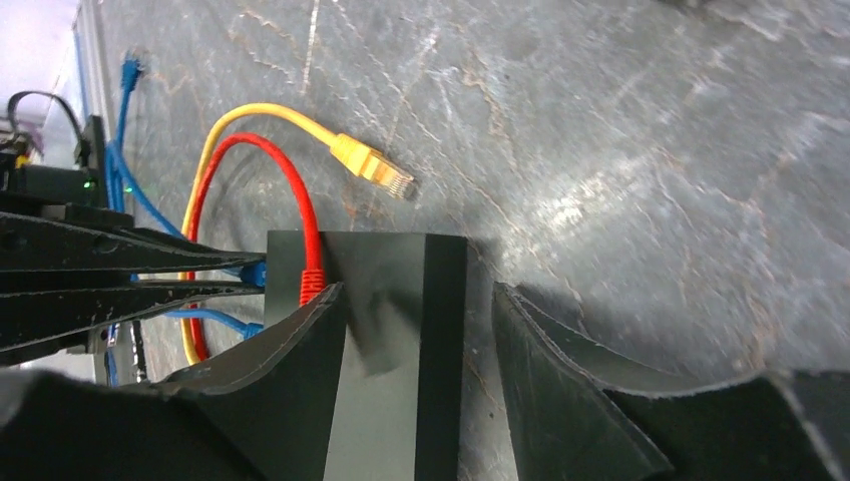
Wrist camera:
the yellow plug located at (x=364, y=160) offset left or right ... 0.9 inches left
range to the yellow plug located at (x=364, y=160) ... 7.2 inches
